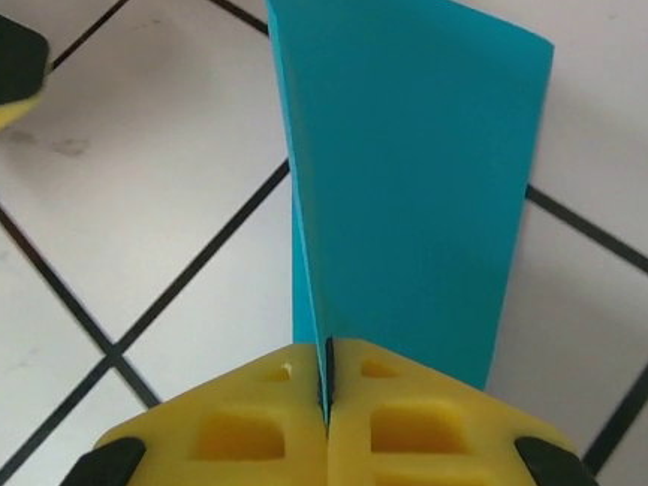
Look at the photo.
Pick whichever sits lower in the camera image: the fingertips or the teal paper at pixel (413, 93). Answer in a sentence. The fingertips are lower in the camera image.
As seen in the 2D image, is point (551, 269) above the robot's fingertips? Yes.
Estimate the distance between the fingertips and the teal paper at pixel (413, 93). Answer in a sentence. Right now, the teal paper at pixel (413, 93) is 9.2 cm from the gripper tips.
